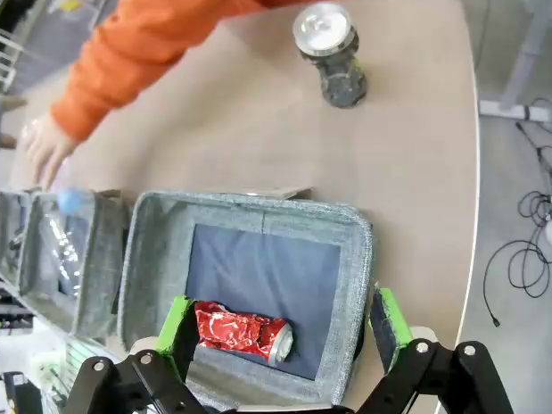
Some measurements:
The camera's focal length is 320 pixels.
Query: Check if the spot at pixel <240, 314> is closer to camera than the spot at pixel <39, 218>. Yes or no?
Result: yes
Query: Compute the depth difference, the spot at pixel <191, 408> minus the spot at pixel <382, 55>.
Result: -29.5 centimeters
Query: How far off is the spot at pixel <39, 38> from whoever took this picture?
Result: 320.0 centimeters
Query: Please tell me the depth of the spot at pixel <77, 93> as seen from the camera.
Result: 34.9 centimeters
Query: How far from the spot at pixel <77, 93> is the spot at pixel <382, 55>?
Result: 39.7 centimeters
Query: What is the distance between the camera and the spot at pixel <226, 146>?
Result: 44.0 centimeters
